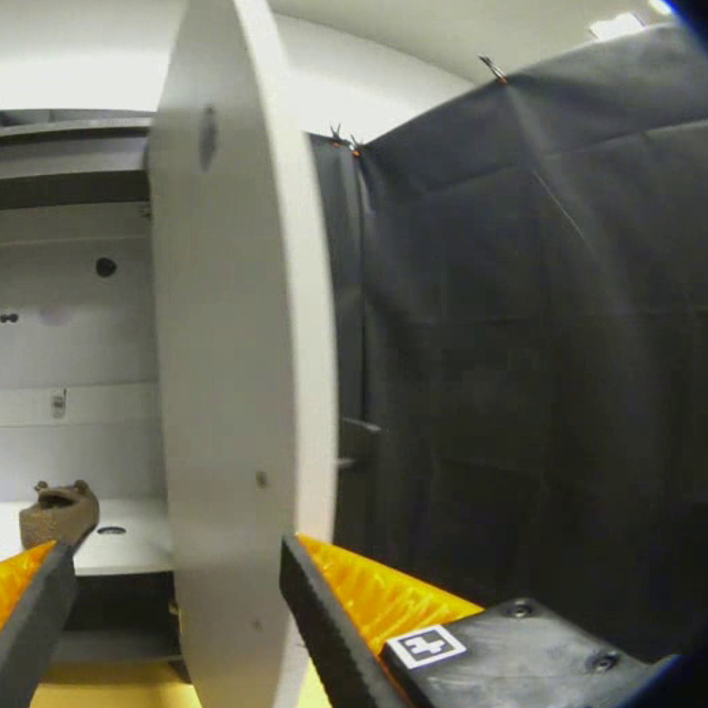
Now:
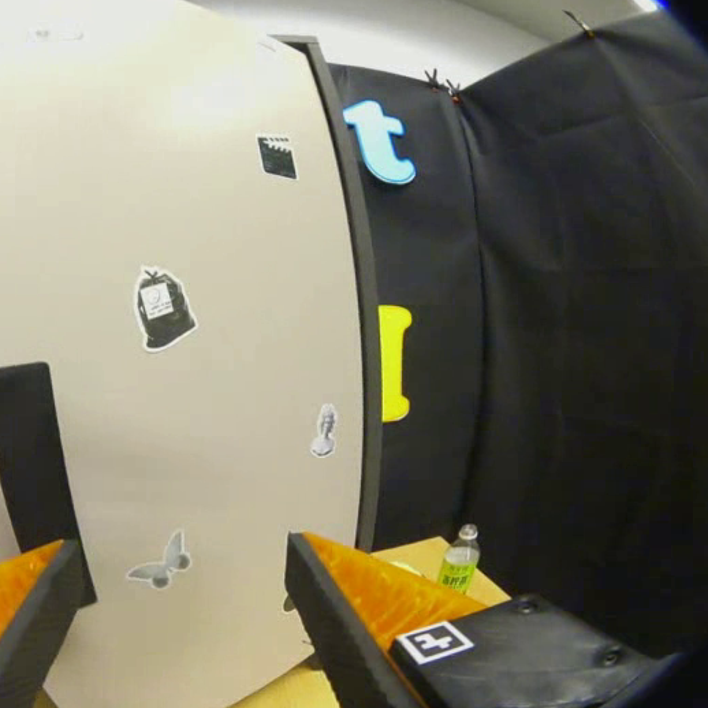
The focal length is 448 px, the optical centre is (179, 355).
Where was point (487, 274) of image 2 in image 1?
[366, 325]
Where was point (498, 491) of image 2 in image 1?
[376, 528]
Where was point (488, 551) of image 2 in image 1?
hidden
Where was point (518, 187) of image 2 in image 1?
[403, 243]
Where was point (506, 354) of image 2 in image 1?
[381, 401]
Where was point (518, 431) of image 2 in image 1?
[393, 472]
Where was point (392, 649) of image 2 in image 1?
on the gripper
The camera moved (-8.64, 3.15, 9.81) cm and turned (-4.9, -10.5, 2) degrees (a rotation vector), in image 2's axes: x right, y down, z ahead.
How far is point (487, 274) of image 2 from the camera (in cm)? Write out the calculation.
In image 1: (366, 325)
Lens distortion: too large to triangulate
Depth ~ 101.0 cm
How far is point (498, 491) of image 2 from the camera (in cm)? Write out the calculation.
In image 1: (376, 528)
Lens distortion: too large to triangulate
Depth ~ 98.7 cm
